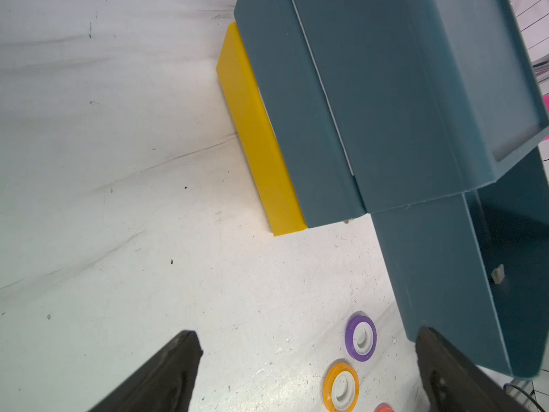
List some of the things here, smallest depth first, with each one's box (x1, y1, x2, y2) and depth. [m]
yellow block: [217, 23, 307, 236]; 0.240 m
orange tape roll: [323, 363, 360, 412]; 0.303 m
purple tape roll: [345, 315, 377, 362]; 0.337 m

